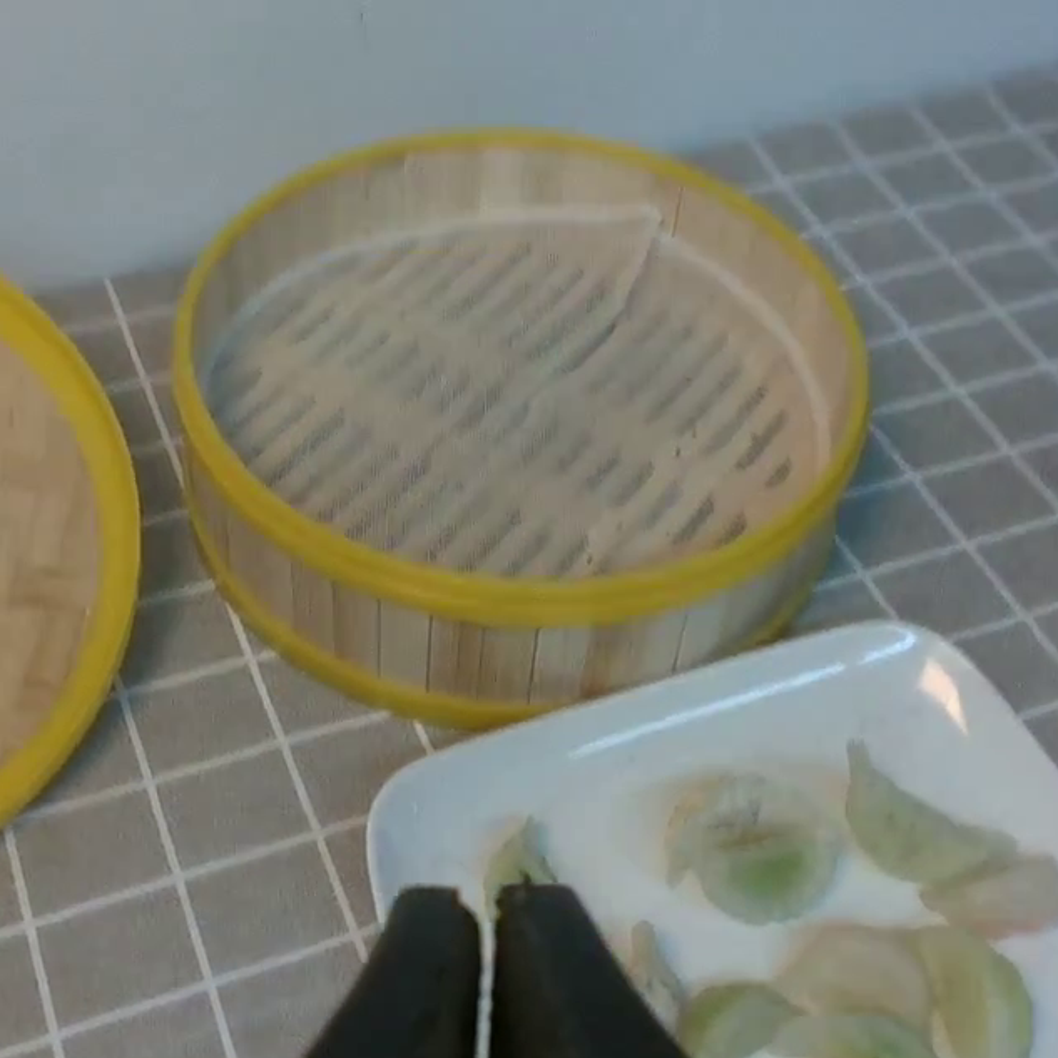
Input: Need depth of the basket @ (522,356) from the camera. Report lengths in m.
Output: Close to 0.615 m.
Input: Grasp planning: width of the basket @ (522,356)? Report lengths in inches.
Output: I'd say 9.8 in.
